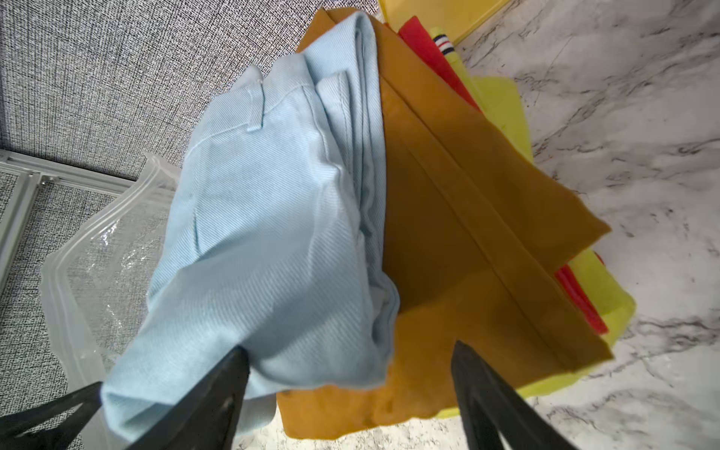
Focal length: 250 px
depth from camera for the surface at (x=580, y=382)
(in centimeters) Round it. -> The range from the camera to the surface at (x=580, y=382) is 20 centimeters.
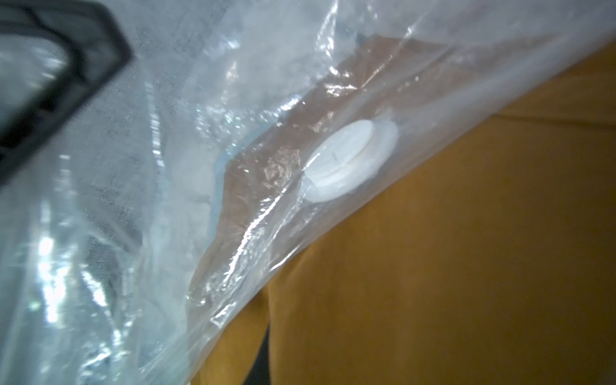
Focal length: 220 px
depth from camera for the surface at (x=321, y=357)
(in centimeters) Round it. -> The range from the camera to the surface at (x=321, y=357) is 6 centimeters.
